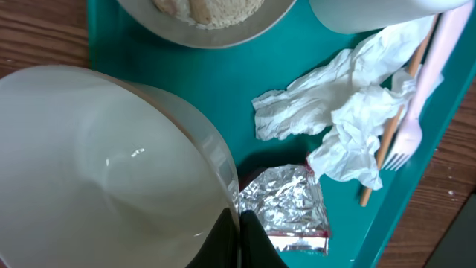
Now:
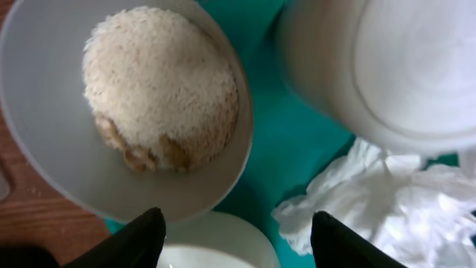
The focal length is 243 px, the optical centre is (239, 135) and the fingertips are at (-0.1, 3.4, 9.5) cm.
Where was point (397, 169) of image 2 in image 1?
[356, 82]
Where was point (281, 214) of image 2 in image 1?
[260, 102]
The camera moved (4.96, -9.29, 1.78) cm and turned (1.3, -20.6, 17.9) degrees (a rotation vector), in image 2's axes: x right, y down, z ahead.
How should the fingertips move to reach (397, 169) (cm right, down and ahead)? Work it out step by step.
Match in image 1: (356, 82)
Lens distortion: small
Without the rotation = (356, 82) rotated by (-1.3, 20.6, -17.9) degrees = (459, 16)
Parallax in y = 16 − 169 = -153 px
Pixels from centre = 16 − 135 = -119 px
Depth = (focal length × move down − pixels from centre × move ahead) / parallax = (243 × (-9.29) − (-119) × 1.78) / (-153) = (-2257.47 − (-211.82)) / (-153) = -2045.65 / (-153) = 13.4 cm
Right of the camera ≈ 8.9 cm
Down from the camera ≈ 1.9 cm
Offset = (right, down, depth) − fingertips = (8.9, 1.9, 13.4) − (-0.1, 3.4, 9.5) = (9.0, -1.5, 3.9) cm
If I closed now, would that point be between the fingertips? no
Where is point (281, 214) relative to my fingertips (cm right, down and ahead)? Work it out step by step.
Match in image 1: (260, 102)
Lens distortion: small
Without the rotation = (260, 102) rotated by (-1.3, 20.6, -17.9) degrees = (341, 85)
Parallax in y = 85 − 214 = -129 px
Pixels from centre = 85 − 135 = -50 px
Depth = (focal length × move down − pixels from centre × move ahead) / parallax = (243 × (-9.29) − (-50) × 1.78) / (-129) = (-2257.47 − (-89)) / (-129) = -2168.47 / (-129) = 16.8 cm
Right of the camera = (x − centre x) × depth / focal length = (281 − 239) × 16.8 / 243 = 2.9 cm
Down from the camera = (y − centre y) × depth / focal length = (214 − 135) × 16.8 / 243 = 5.5 cm
Offset = (right, down, depth) − fingertips = (2.9, 5.5, 16.8) − (-0.1, 3.4, 9.5) = (3.0, 2.1, 7.3) cm
If I closed now, would that point be between the fingertips? no
